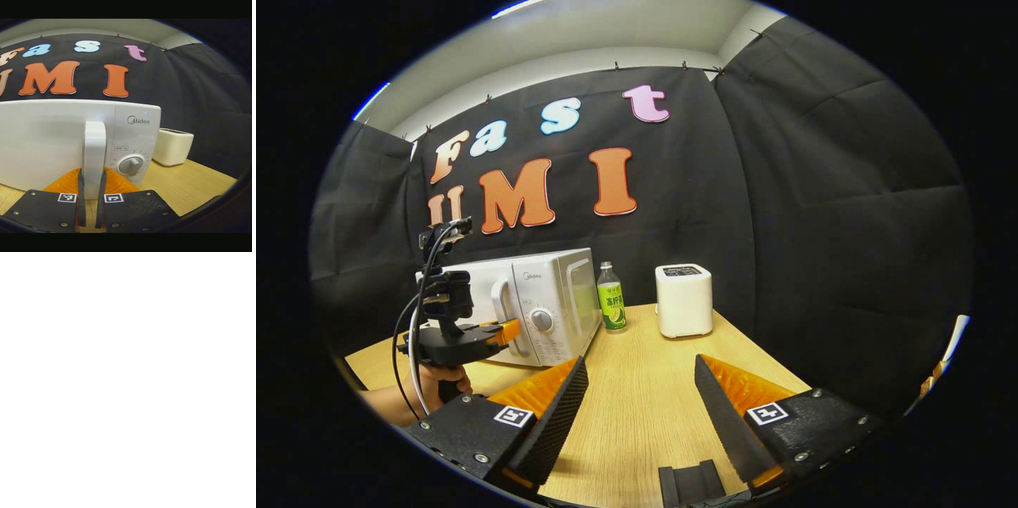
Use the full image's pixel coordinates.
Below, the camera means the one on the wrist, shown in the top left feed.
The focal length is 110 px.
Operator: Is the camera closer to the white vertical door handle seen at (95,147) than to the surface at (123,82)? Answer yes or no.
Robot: yes
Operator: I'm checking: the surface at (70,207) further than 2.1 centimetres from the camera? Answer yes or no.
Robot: yes
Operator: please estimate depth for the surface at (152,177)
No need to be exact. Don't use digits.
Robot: twenty-eight centimetres
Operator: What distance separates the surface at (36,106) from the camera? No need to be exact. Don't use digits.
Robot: ten centimetres
